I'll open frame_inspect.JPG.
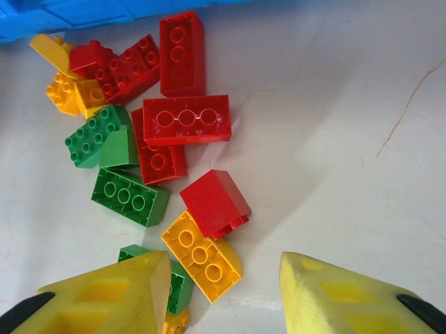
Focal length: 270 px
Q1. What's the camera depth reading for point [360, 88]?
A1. 0.190 m

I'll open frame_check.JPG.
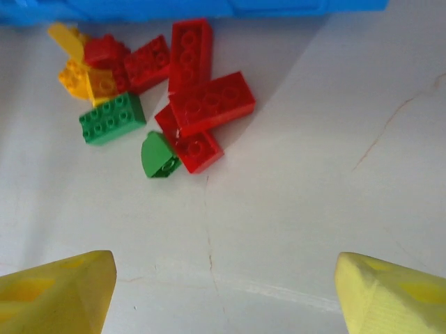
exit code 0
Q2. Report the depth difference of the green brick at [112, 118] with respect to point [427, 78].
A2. 0.064 m

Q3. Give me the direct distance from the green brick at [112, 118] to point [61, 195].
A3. 0.123 m

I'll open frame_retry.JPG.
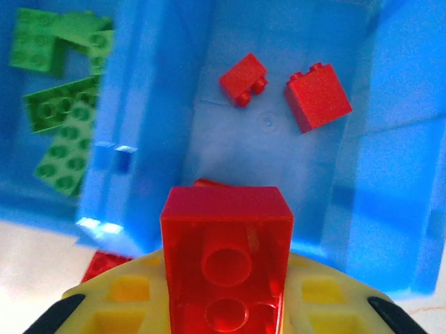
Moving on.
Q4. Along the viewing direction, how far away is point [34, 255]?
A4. 0.243 m

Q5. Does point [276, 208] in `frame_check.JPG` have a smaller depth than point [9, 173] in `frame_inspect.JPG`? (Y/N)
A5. Y

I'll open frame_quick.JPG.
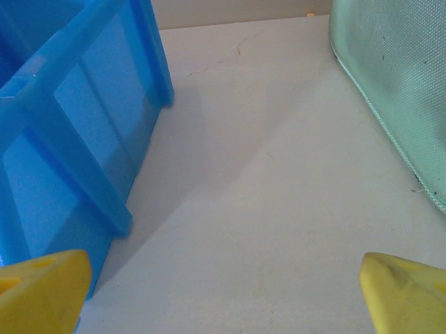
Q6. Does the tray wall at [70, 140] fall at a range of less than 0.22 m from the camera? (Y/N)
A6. Y

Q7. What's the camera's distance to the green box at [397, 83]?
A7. 0.184 m

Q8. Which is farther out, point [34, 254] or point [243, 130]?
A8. point [243, 130]

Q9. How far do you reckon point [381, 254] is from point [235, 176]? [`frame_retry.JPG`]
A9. 0.119 m

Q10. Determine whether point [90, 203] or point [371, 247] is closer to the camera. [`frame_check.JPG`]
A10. point [371, 247]

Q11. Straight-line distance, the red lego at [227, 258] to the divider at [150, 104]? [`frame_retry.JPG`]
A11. 0.089 m

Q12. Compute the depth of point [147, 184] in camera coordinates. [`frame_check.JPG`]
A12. 0.273 m

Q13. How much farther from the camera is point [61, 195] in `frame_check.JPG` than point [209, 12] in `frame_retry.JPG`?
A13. 0.100 m

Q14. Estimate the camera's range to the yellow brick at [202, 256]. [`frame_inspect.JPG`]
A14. 0.205 m

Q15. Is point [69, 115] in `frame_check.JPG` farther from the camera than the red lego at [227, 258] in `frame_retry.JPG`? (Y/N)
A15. Y

